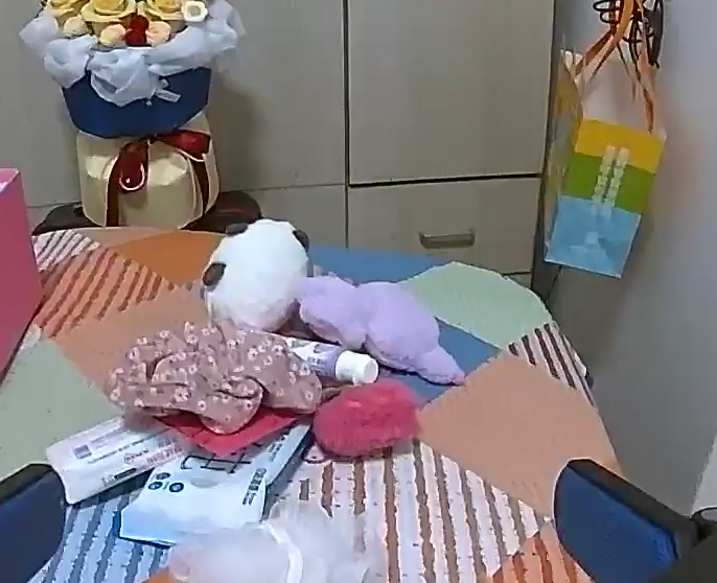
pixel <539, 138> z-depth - 130.9 centimetres
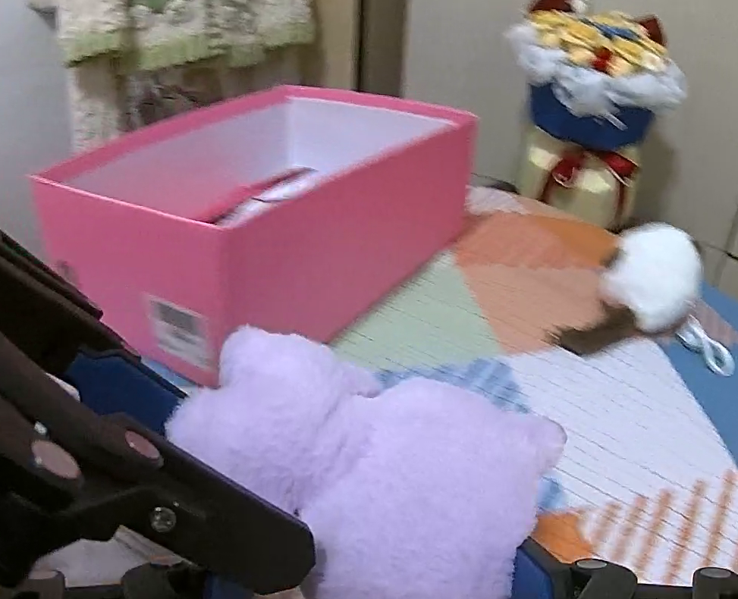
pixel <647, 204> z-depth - 99.4 centimetres
